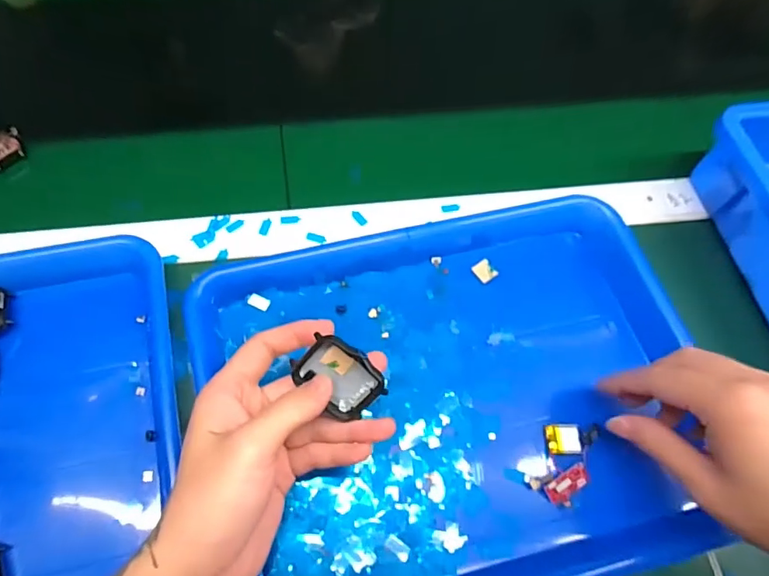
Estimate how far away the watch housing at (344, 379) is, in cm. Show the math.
Endpoints: (317, 333), (383, 395)
Actual size ≈ 4.8 cm
Size in the image = √((383 - 317)² + (395 - 333)²) = 91 px
Focal length ≈ 490 px
Distance from the camera = focal length · actual size / size in the image = 490 · 4.8 / 91 = 25.8 cm
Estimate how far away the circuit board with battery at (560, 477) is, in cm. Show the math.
Endpoints: (576, 425), (549, 502)
Actual size ≈ 5.3 cm
Size in the image = √((576 - 549)² + (502 - 425)²) = 82 px
Distance from the camera = focal length · actual size / size in the image = 490 · 5.3 / 82 = 31.7 cm
